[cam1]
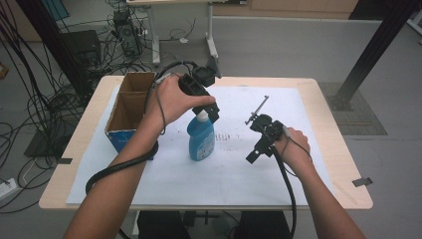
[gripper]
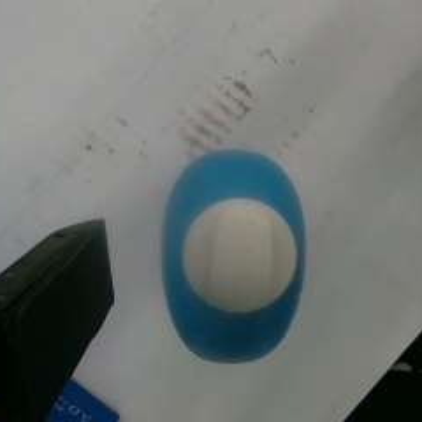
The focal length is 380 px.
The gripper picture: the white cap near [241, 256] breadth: 32 mm
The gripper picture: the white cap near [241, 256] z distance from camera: 102 mm
